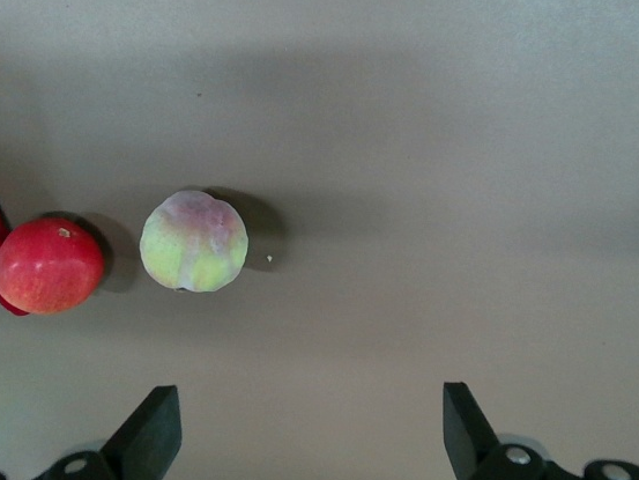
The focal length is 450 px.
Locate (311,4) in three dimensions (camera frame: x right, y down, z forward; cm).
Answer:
(-0.5, -15.7, 29.4)

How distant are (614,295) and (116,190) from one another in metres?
0.411

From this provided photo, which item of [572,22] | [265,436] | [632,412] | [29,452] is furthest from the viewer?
[29,452]

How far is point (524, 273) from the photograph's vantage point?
33.8 cm

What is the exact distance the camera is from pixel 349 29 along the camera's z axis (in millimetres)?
295

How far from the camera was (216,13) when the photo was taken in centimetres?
30.9

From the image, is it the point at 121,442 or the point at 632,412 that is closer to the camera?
the point at 121,442

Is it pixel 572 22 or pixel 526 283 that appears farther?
pixel 526 283

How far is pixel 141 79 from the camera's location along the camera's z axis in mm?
341

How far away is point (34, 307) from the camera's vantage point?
366 millimetres

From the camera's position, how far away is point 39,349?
49.0cm

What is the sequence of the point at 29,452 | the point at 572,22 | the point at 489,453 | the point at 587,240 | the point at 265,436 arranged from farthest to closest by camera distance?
1. the point at 29,452
2. the point at 265,436
3. the point at 587,240
4. the point at 572,22
5. the point at 489,453

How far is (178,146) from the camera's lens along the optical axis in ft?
1.173

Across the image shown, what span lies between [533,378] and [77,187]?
1.393 ft

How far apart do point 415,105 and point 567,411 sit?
294 millimetres

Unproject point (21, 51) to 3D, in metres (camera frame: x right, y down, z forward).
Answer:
(-0.231, -0.147, 0.352)

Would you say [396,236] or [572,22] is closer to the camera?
[572,22]

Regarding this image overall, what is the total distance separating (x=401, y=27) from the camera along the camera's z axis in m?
0.287

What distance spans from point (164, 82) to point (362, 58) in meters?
0.150

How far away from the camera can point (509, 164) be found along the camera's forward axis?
1.011ft

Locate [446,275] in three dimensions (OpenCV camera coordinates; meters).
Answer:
(0.102, 0.028, 0.353)

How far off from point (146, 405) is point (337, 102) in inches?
9.51

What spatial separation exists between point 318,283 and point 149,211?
15.7 cm
